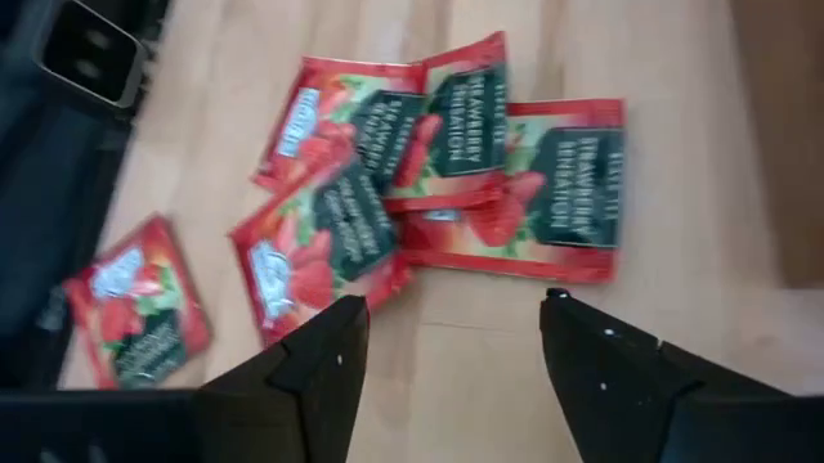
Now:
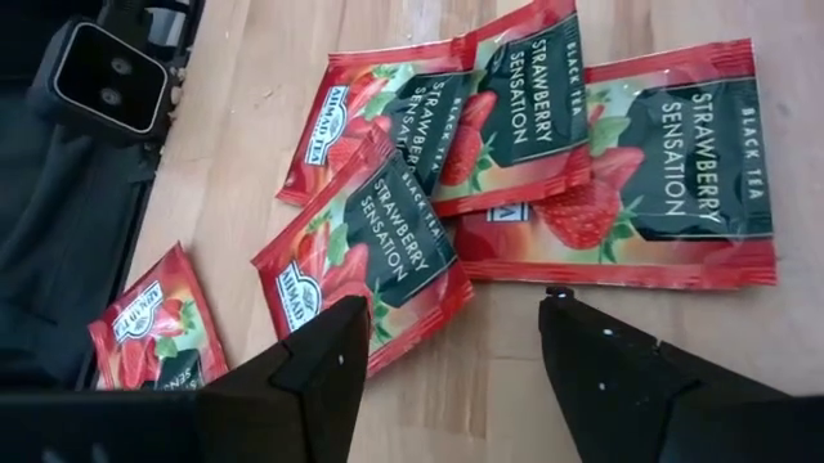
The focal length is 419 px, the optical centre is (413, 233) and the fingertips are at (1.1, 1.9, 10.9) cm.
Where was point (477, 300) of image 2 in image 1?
[414, 280]
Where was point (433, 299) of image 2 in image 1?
[380, 277]
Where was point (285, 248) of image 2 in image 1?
[258, 227]
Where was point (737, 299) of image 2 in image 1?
[593, 288]
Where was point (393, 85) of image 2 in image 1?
[358, 96]
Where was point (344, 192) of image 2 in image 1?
[311, 184]
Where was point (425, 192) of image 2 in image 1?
[378, 192]
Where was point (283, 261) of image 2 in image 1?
[256, 237]
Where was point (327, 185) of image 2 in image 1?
[297, 176]
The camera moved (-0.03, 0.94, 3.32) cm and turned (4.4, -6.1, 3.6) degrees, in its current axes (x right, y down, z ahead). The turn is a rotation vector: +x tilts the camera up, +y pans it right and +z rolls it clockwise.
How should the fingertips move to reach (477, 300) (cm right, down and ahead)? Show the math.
In image 1: (414, 280)
Lens distortion: small
With the camera's turn undone = (414, 280) rotated by (-4.4, 6.1, -3.6) degrees = (463, 312)
Parallax in x = 463 − 477 = -14 px
Pixels from centre = 463 − 413 = 50 px
Depth = (focal length × move right − pixels from centre × move ahead) / parallax = (419 × (-0.03) − 50 × 3.32) / (-14) = (-12.57 − 166) / (-14) = -178.57 / (-14) = 12.8 cm
Right of the camera = (x − centre x) × depth / focal length = (477 − 413) × 12.8 / 419 = 2.0 cm
Down from the camera = (y − centre y) × depth / focal length = (300 − 233) × 12.8 / 419 = 2.0 cm
Offset = (right, down, depth) − fingertips = (2.0, 2.0, 12.8) − (1.1, 1.9, 10.9) = (0.9, 0.1, 1.9) cm
Would the fingertips close on that exact spot? no
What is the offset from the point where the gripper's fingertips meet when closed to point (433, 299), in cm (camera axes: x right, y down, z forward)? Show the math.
In image 1: (380, 277)
Lens distortion: small
With the camera's turn undone = (380, 277) rotated by (-4.4, 6.1, -3.6) degrees = (428, 310)
Parallax in y = 310 − 299 = 11 px
Pixels from centre = 310 − 233 = 77 px
Depth = (focal length × move down − pixels from centre × move ahead) / parallax = (419 × 0.94 − 77 × 3.32) / 11 = (393.86 − 255.64) / 11 = 138.22 / 11 = 12.6 cm
Right of the camera = (x − centre x) × depth / focal length = (433 − 413) × 12.6 / 419 = 0.6 cm
Down from the camera = (y − centre y) × depth / focal length = (299 − 233) × 12.6 / 419 = 2.0 cm
Offset = (right, down, depth) − fingertips = (0.6, 2.0, 12.6) − (1.1, 1.9, 10.9) = (-0.5, 0.1, 1.7) cm
Would the fingertips close on that exact spot? maybe
